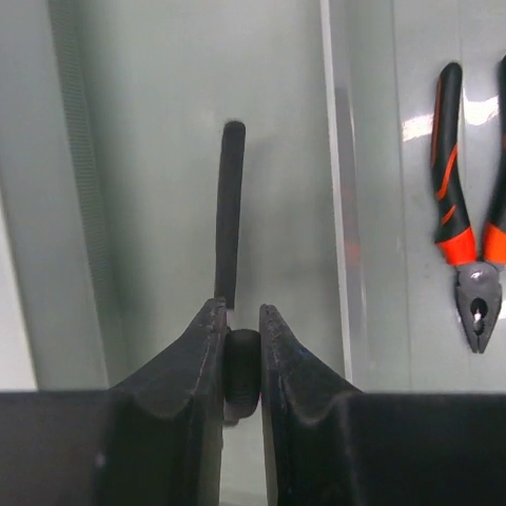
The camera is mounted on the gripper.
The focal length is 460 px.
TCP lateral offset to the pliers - 15.9 cm right.
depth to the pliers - 31.3 cm.
